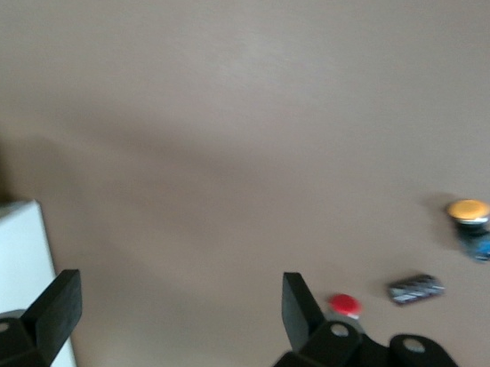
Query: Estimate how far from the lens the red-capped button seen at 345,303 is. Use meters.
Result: Approximately 0.487 m.
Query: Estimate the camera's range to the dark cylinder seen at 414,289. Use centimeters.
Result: Around 47.5 cm.
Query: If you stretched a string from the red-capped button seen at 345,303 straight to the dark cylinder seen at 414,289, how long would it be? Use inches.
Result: 3.8 in
